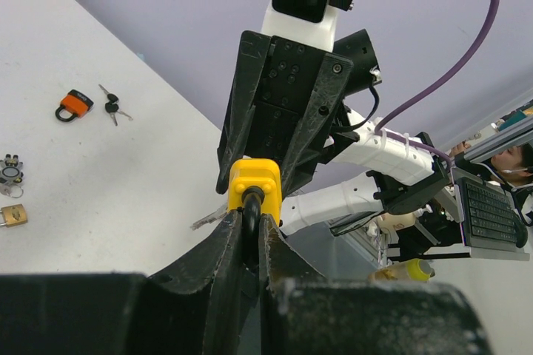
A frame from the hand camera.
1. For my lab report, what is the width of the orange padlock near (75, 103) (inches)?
1.8
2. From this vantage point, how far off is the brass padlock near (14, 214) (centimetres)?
48.1
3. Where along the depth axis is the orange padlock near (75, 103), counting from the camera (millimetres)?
622
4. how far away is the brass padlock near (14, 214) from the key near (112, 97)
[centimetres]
32.2
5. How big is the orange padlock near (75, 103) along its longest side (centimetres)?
7.0
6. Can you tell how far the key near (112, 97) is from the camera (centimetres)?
69.7
